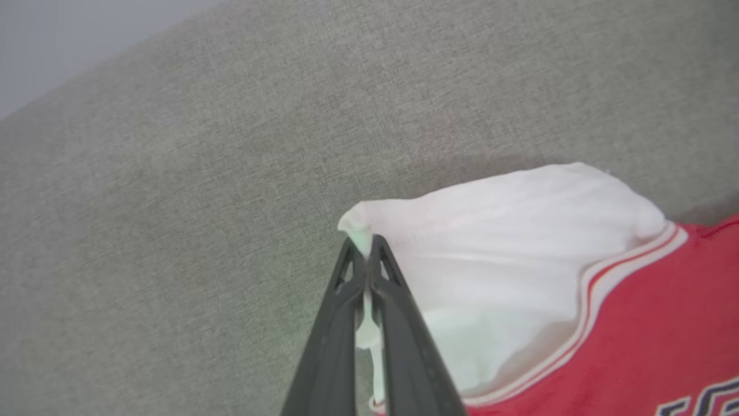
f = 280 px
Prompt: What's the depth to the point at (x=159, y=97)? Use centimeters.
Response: Depth: 16.2cm.

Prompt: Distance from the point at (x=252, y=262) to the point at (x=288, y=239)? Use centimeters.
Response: Just about 2.4cm.

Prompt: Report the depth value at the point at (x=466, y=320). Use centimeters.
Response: Depth: 13.3cm.

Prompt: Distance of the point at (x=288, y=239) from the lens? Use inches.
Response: About 6.0in.

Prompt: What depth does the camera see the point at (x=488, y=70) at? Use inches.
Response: Around 6.0in.

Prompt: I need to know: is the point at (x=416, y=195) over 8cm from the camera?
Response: Yes

